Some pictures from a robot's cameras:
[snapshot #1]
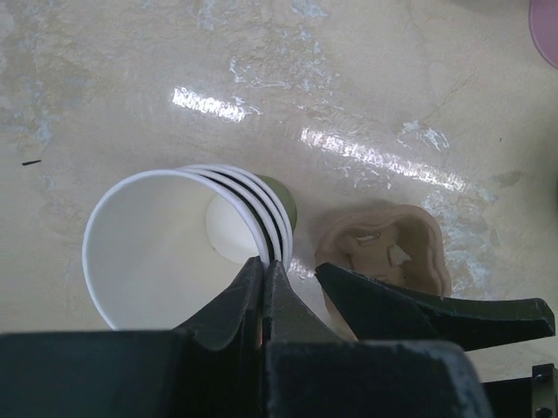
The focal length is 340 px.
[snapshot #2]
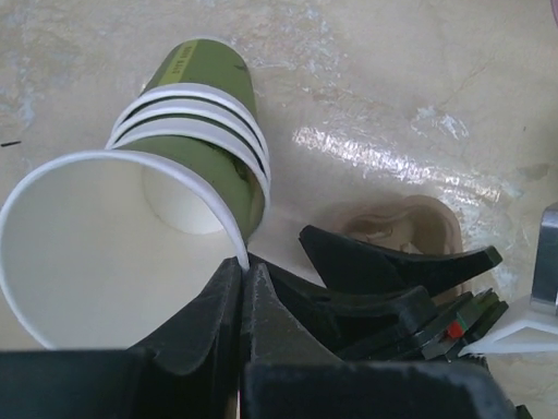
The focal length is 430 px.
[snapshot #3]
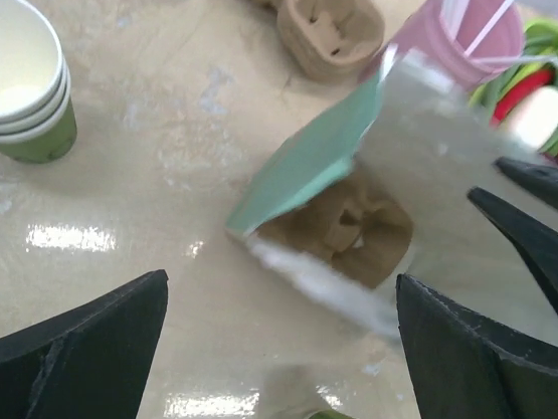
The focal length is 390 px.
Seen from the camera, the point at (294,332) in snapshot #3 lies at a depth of 41.3 centimetres.
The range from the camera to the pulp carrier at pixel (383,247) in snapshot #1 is 31.1 centimetres.
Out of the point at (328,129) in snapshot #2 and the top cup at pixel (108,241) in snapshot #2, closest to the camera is the top cup at pixel (108,241) in snapshot #2.
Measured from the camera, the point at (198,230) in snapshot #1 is 21.3 centimetres away.
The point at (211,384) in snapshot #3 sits 38.0 centimetres from the camera.
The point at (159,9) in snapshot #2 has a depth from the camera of 32.8 centimetres.
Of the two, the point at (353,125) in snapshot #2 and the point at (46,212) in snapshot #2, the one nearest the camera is the point at (46,212) in snapshot #2.
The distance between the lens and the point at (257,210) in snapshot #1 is 15.2 centimetres.
